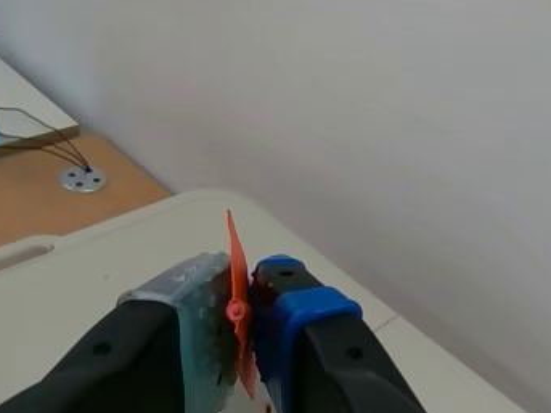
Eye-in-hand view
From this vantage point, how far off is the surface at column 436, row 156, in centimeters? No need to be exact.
Approximately 69 centimeters.
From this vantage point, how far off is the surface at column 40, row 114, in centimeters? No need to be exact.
Approximately 118 centimeters.
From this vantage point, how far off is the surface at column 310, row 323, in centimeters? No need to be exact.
Approximately 10 centimeters.
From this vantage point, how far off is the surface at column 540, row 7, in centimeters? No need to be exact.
Approximately 57 centimeters.
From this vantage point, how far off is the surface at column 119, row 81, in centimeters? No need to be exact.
Approximately 108 centimeters.
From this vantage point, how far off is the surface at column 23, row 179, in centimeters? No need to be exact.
Approximately 104 centimeters.
